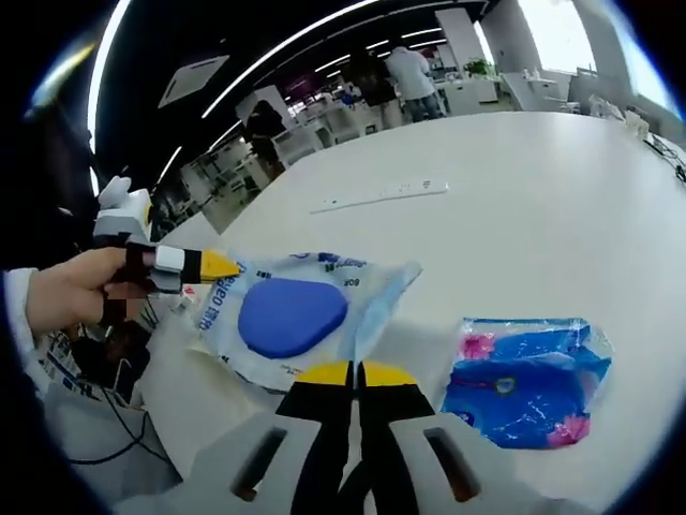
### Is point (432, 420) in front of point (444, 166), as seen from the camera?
Yes

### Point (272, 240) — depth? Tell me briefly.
The estimated depth of point (272, 240) from the camera is 18.4 in.

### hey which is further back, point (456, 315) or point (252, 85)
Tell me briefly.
Between point (456, 315) and point (252, 85), the greater distance from the camera belongs to point (252, 85).

